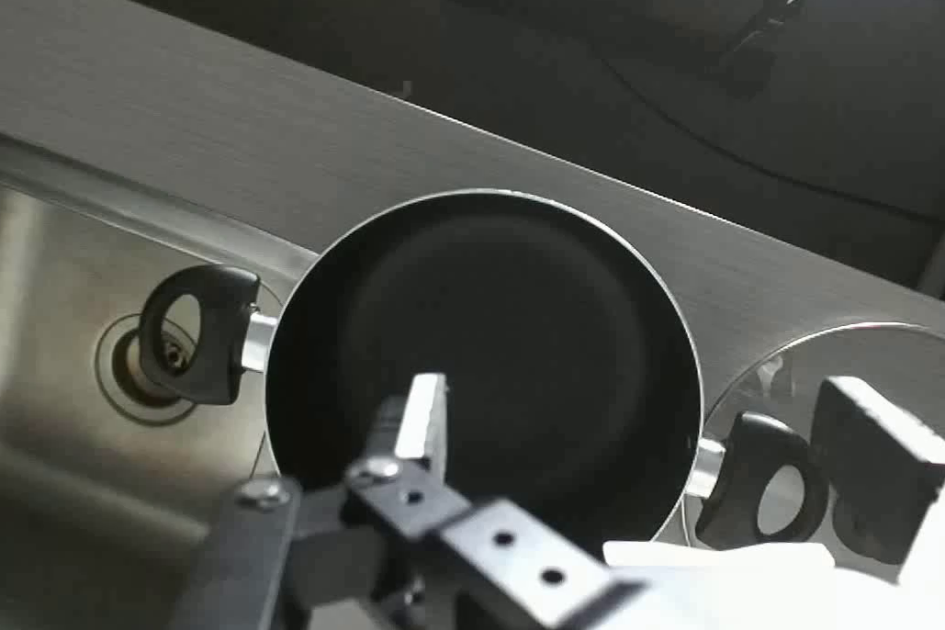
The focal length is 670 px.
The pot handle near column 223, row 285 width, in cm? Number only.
6.2
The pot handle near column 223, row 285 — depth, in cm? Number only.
37.9
